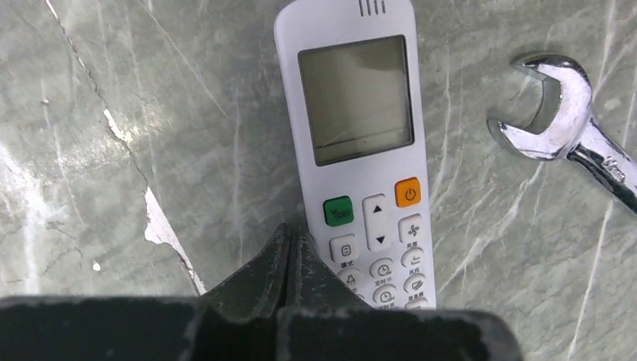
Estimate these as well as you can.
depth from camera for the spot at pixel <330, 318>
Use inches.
about 1.3 in
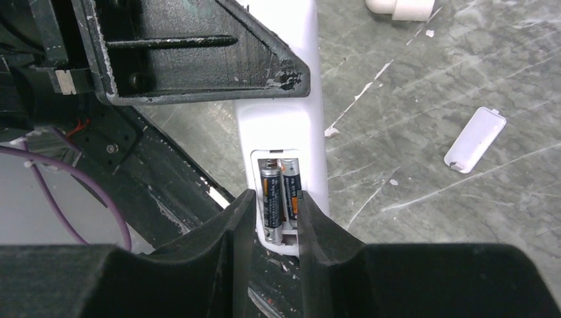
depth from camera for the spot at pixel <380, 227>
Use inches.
about 11.8 in
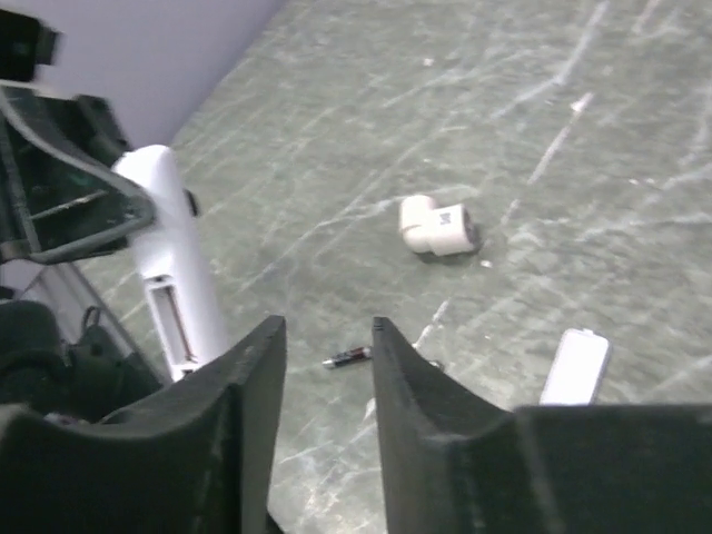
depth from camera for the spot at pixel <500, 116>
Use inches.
about 17.4 in
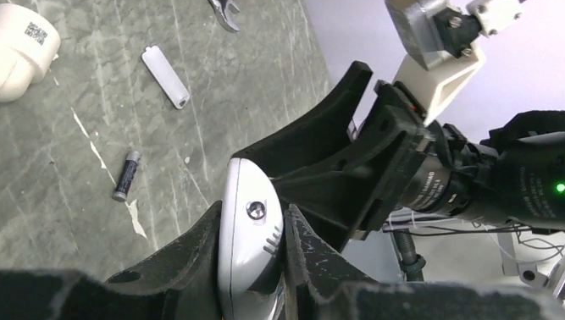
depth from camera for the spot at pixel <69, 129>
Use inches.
about 10.0 in
